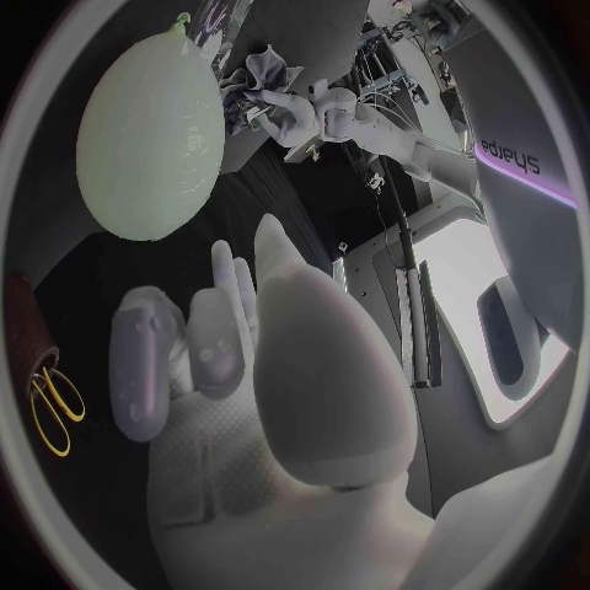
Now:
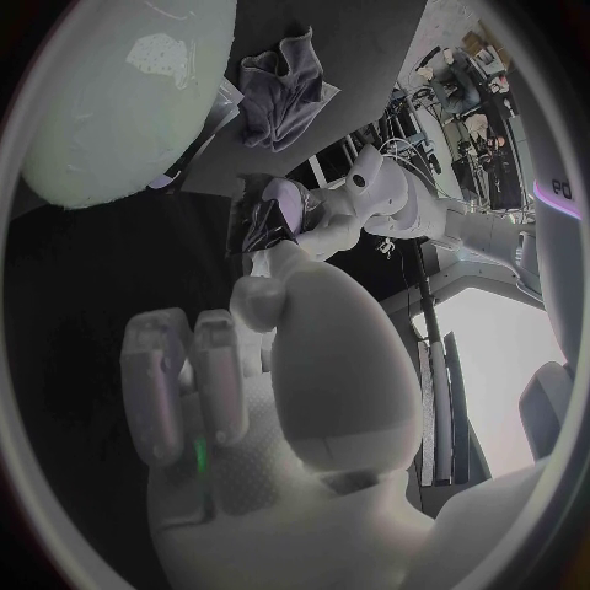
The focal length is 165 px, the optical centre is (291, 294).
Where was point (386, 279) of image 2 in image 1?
[379, 213]
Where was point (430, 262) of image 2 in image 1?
[422, 193]
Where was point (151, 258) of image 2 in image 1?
[161, 246]
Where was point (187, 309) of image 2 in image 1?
[199, 278]
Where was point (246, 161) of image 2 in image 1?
[231, 144]
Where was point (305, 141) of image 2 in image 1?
[279, 112]
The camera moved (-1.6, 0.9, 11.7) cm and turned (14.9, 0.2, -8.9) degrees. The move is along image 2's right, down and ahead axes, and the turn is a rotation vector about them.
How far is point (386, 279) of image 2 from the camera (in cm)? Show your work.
In image 1: (379, 213)
Lens distortion: too large to triangulate
Estimated depth ~ 247.7 cm
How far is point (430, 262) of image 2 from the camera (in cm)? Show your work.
In image 1: (422, 193)
Lens distortion: too large to triangulate
Estimated depth ~ 223.7 cm
